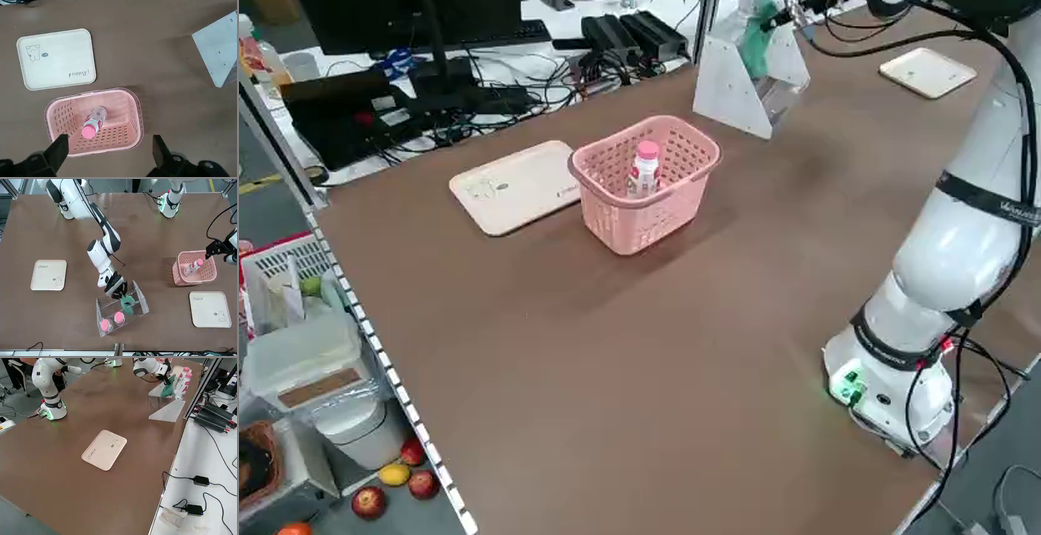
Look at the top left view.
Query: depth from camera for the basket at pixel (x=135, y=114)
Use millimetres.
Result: 443 millimetres
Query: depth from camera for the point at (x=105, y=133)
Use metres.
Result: 0.567 metres
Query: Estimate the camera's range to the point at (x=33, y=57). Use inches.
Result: 23.3 inches
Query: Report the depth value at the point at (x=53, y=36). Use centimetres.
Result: 57.8 centimetres
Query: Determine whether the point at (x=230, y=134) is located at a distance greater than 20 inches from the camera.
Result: yes
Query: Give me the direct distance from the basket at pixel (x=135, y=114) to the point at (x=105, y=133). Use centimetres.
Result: 18.9 centimetres
